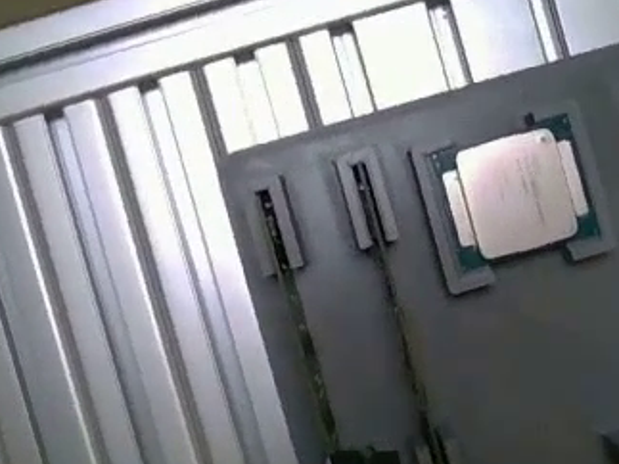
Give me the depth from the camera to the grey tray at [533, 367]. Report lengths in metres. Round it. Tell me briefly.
Estimated at 0.29 metres.
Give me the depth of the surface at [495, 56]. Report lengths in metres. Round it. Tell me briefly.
Estimated at 0.30 metres.
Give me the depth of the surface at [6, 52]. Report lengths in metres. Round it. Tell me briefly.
Estimated at 0.30 metres.
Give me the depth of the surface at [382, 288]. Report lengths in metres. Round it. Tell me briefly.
Estimated at 0.29 metres.
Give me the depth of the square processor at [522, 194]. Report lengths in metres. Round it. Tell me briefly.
Estimated at 0.28 metres.
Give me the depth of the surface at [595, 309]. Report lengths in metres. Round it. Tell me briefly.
Estimated at 0.29 metres.
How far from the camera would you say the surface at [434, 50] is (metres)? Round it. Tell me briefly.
Its depth is about 0.30 metres.
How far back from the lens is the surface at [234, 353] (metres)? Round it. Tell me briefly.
The camera is 0.30 metres from the surface at [234, 353].
